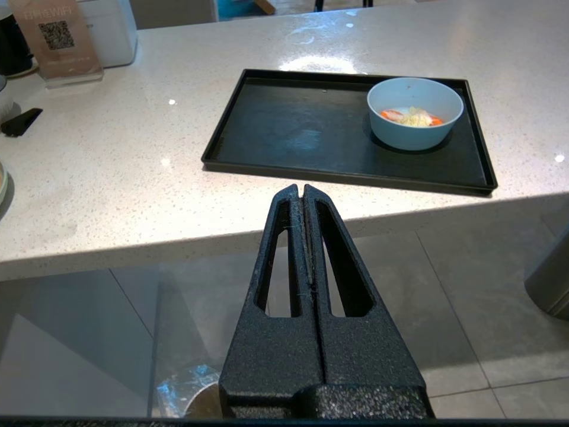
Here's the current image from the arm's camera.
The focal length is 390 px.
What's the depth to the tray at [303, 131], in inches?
20.9
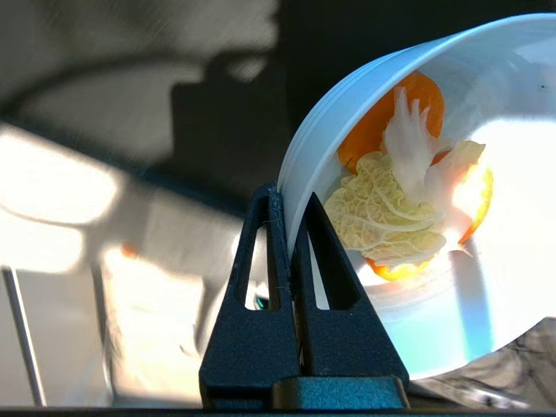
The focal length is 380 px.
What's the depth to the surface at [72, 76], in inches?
6.3
